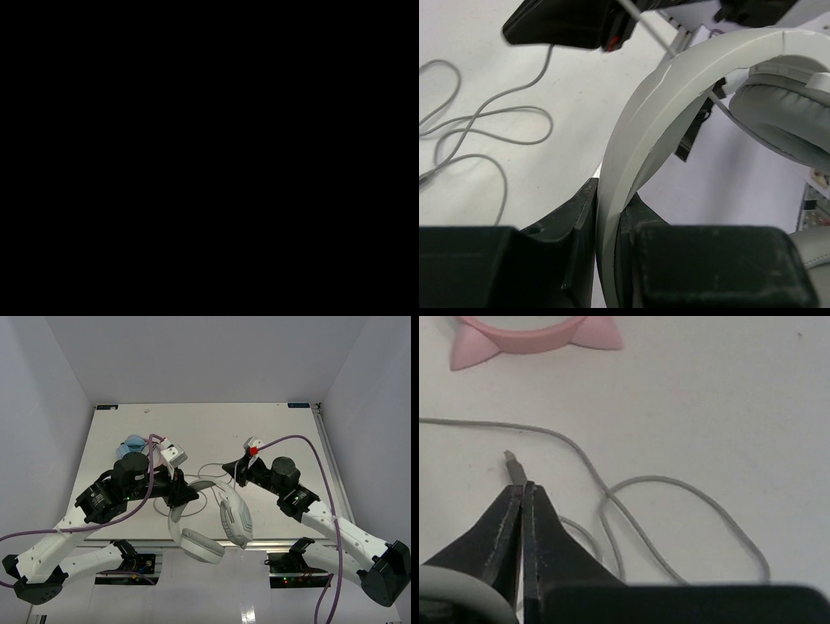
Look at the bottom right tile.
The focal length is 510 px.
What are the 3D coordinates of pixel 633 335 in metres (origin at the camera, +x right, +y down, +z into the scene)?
(0.008, -0.136, 0.517)

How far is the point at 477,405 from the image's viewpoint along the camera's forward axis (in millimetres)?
464

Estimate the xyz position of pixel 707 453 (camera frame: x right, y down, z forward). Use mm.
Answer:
(69, -15, 450)

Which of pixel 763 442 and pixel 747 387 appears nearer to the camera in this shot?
pixel 763 442

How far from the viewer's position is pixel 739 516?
422 mm

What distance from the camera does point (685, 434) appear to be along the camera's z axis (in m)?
0.46

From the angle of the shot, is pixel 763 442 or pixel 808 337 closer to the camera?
pixel 763 442

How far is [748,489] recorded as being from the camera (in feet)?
1.43

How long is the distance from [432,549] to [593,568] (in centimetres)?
33.9

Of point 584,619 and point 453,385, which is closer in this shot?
point 584,619

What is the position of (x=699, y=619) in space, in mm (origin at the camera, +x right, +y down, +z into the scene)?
(5, 10, 34)

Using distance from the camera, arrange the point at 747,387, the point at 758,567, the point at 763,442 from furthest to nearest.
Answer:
1. the point at 747,387
2. the point at 763,442
3. the point at 758,567

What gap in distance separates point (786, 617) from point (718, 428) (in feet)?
1.44

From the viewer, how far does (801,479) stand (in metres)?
0.44

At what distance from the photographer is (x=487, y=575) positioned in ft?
0.27

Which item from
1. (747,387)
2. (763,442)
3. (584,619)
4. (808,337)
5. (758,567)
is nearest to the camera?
(584,619)

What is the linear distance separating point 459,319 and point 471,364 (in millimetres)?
48

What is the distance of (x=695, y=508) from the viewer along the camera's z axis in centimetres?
42.3

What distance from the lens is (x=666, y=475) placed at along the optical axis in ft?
1.44

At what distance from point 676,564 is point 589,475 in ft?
0.33

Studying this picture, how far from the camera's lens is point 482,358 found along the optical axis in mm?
486

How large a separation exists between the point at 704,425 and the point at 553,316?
199 mm

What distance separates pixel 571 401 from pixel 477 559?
394mm
